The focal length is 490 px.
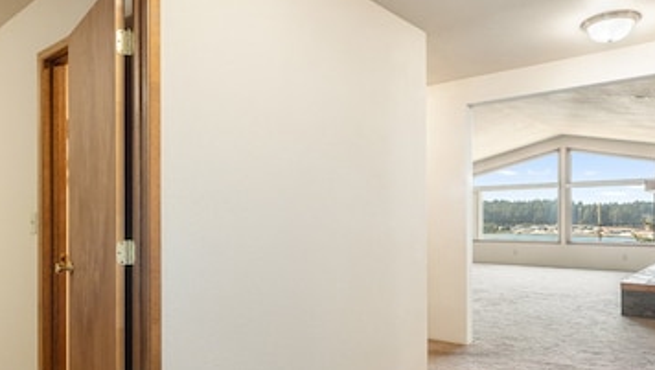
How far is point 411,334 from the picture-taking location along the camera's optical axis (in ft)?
10.3

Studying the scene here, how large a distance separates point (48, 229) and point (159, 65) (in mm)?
1527

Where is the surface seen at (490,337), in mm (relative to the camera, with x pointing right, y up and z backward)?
(1556, -1455, -4446)

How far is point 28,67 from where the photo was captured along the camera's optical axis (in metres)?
3.18

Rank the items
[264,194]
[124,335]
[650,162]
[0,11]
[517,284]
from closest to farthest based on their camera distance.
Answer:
[124,335] → [264,194] → [0,11] → [517,284] → [650,162]

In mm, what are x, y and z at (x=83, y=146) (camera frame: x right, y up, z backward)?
(-1053, 158, -2263)

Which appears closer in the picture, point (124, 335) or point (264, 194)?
point (124, 335)

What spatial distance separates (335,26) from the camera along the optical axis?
2.75 meters

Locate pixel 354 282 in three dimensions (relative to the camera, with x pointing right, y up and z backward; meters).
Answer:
(0.16, -0.56, -2.74)

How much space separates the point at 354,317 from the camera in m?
2.72

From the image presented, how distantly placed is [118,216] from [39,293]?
4.48 ft

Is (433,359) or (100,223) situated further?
(433,359)

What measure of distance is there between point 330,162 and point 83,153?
1146 mm

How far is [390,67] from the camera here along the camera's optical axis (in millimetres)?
3134

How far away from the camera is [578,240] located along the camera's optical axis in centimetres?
1078

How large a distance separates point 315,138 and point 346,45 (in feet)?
2.02

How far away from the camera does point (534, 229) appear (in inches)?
462

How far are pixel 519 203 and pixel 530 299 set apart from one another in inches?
236

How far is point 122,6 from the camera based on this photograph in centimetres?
203

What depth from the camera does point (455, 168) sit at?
4.40 metres

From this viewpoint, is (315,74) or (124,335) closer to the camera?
(124,335)

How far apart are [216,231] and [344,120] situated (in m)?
1.04

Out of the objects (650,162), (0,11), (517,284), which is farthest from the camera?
(650,162)
